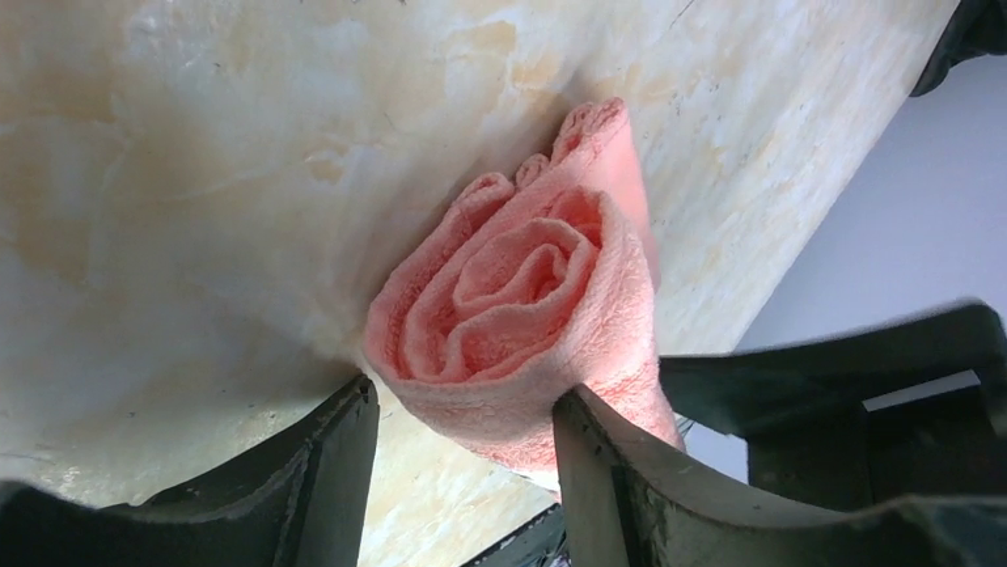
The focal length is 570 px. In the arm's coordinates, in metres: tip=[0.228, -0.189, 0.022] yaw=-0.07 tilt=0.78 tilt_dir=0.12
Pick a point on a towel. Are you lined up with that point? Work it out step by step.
Towel: at (511, 313)
Where the gripper would land if lowered straight down: (461, 387)
Gap right in the image ≈ 0.005 m
Gap up in the image ≈ 0.029 m
Image right, in the arm's axes = (cos(yaw), sin(yaw)) = (cos(-0.07), sin(-0.07)) = (0.998, -0.070)
Image up, in the arm's axes = (-sin(yaw), cos(yaw)) = (0.070, 0.998)
Move = gap right · image right + gap up · image up = 0.005 · (0.998, -0.070) + 0.029 · (0.070, 0.998) = (0.007, 0.029) m
New position = tip + move = (0.228, -0.189) + (0.007, 0.029) = (0.235, -0.160) m
Distance to move = √(0.007² + 0.029²) = 0.030 m
Lined up (within 0.02 m)? 0.030 ≥ 0.02, so no
